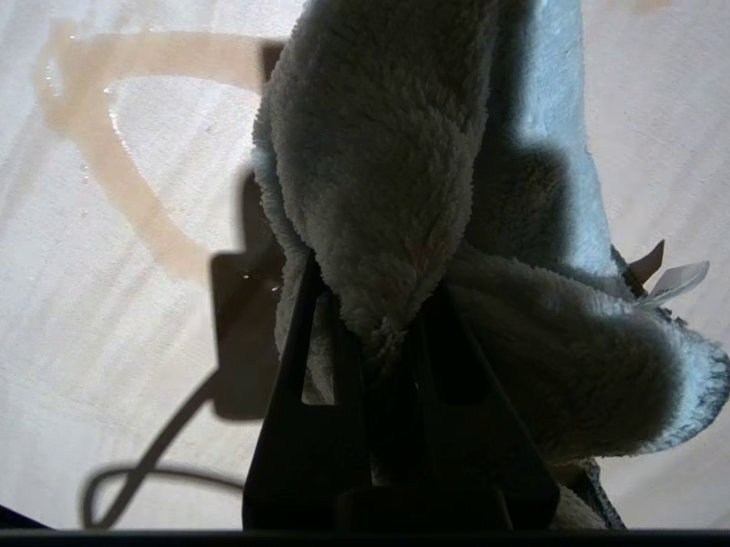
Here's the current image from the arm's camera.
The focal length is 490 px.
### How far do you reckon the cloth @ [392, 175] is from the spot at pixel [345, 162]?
Somewhere around 1.0 centimetres.

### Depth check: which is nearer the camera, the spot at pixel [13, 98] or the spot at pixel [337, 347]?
It looks like the spot at pixel [337, 347] is nearer.

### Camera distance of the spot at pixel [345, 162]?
It's about 9.6 centimetres away.

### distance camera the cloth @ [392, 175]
Roughly 9.5 centimetres from the viewpoint.

